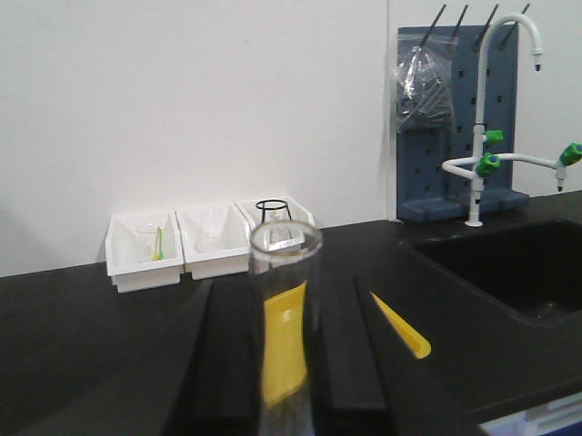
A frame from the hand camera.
What's the range from the camera to point <100, 422>?
Answer:
Around 6.4 centimeters
closer to camera: point <166, 235> or point <461, 53>?
Answer:
Point <166, 235>
is point <75, 166> closer than 200 centimeters to the camera
Answer:
Yes
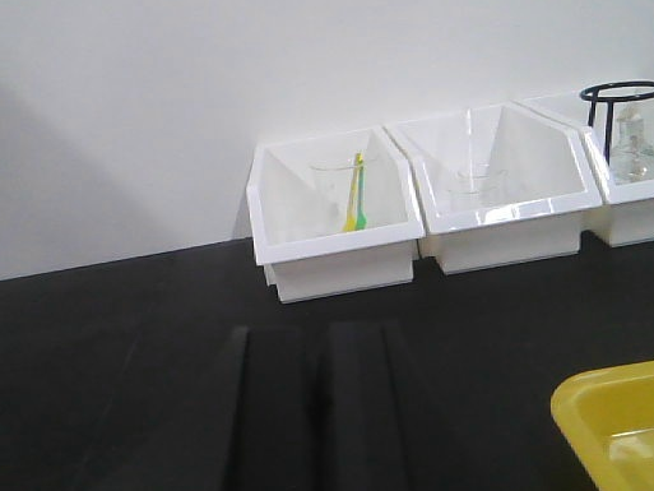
What's the range from the camera to point <93, 300>?
Answer:
Around 68.3 centimeters
closer to camera: point <228, 45> or point <464, 293>?
Answer:
Point <464, 293>
is point <148, 119> closer than 100 centimeters to the camera
Answer:
Yes
